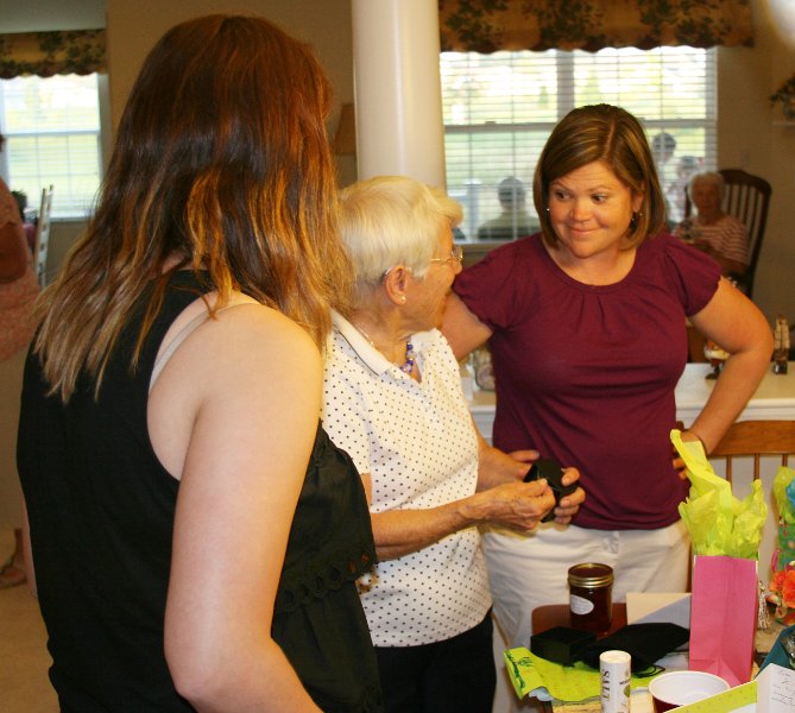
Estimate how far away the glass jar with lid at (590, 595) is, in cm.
158.8
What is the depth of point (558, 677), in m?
1.430
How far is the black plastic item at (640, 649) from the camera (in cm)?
147.5
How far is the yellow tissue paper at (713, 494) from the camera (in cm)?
133.9
